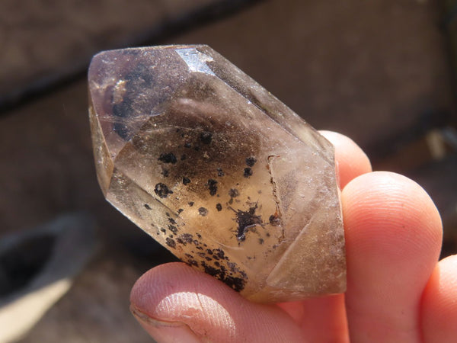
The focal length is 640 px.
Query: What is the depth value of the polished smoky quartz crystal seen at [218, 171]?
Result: Around 102 millimeters.
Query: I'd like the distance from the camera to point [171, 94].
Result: Maybe 100 millimeters.
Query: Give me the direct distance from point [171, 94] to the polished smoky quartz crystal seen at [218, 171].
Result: roughly 14 millimeters
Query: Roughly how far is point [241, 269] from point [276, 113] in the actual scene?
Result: ~27 millimeters
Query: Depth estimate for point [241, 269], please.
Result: Depth: 109 millimeters.
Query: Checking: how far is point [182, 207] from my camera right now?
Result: It's roughly 104 millimeters from the lens.
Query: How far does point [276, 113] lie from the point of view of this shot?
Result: I'd say 106 millimeters.
